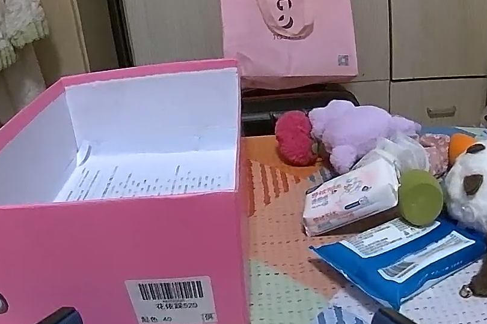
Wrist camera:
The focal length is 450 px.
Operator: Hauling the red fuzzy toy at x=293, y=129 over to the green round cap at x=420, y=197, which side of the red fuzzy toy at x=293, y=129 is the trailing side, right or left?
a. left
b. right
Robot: a
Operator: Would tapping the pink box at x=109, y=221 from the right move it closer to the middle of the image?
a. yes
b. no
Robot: b
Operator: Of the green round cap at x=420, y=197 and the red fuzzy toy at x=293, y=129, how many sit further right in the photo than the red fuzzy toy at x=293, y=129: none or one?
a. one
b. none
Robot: a
